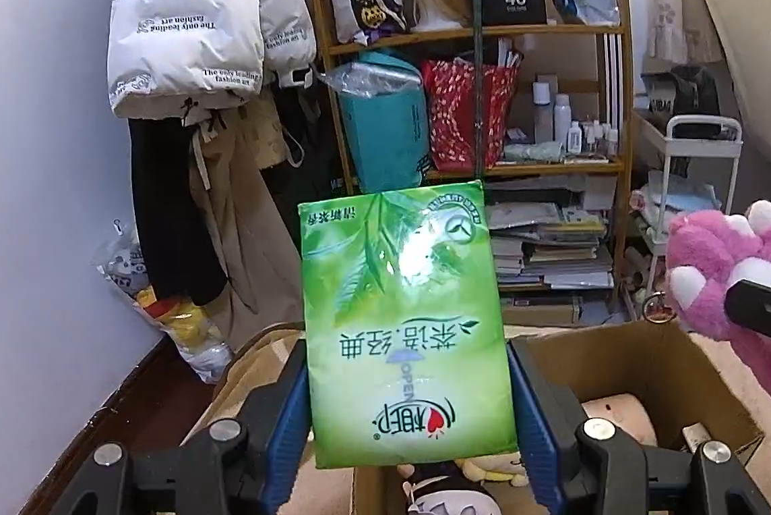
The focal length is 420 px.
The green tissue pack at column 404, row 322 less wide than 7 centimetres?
Yes.
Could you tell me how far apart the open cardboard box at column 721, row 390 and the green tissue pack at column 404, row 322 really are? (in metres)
0.248 metres.
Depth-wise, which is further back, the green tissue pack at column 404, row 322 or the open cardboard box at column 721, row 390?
The open cardboard box.
